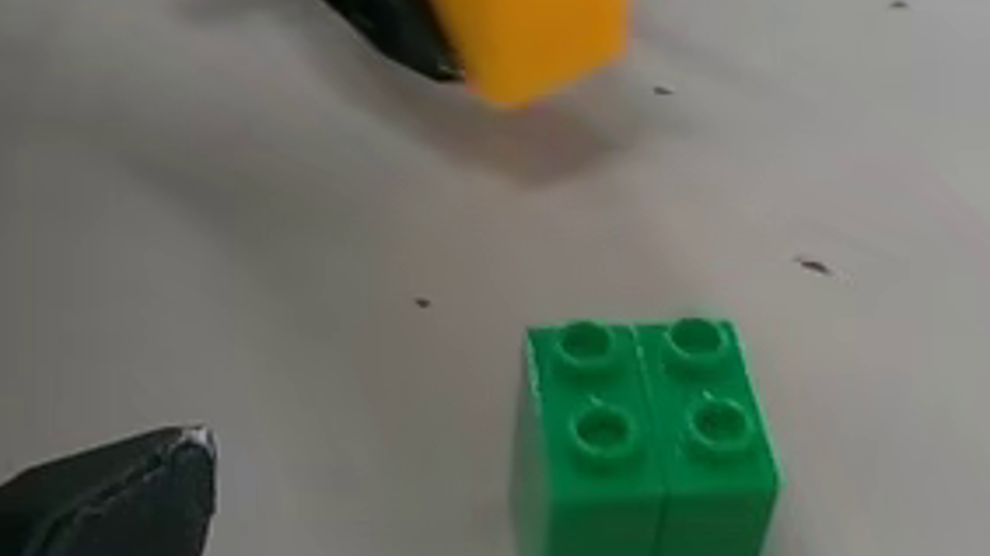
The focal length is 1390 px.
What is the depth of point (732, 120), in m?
0.284
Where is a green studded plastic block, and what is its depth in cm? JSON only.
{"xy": [722, 473], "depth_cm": 18.2}
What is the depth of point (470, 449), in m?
0.221
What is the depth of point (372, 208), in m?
0.255
